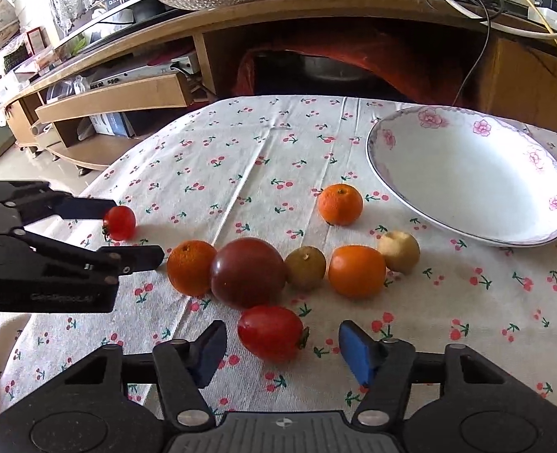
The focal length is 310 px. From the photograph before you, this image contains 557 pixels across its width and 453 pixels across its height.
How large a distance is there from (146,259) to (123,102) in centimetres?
42.9

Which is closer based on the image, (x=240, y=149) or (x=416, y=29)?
(x=240, y=149)

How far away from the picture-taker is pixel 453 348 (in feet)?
0.257

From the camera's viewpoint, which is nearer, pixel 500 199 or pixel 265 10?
pixel 500 199

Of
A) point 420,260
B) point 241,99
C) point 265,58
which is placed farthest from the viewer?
point 265,58

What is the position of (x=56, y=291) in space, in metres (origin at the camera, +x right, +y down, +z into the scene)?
(-0.107, 0.029, 0.117)

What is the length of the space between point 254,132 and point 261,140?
2.1 cm

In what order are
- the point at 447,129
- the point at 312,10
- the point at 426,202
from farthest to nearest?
the point at 312,10, the point at 447,129, the point at 426,202

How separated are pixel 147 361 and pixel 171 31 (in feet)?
1.442

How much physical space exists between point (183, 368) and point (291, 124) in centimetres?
29.9

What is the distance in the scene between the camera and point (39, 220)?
0.575 ft

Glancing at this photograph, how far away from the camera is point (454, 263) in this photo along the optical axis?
0.591 feet

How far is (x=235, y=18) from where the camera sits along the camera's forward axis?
1.076 feet

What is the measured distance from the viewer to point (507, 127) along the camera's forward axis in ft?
0.756

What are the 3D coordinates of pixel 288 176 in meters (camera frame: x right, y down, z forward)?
(0.009, -0.043, 0.265)

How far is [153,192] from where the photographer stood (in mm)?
279

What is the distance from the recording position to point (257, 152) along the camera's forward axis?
299 millimetres

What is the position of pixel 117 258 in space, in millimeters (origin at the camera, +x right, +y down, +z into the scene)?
(-96, 18, 166)

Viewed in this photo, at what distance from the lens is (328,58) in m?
0.415

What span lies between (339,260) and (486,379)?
11.2 centimetres

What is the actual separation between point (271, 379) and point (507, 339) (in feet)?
0.461

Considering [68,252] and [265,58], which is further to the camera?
[265,58]

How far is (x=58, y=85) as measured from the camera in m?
0.627
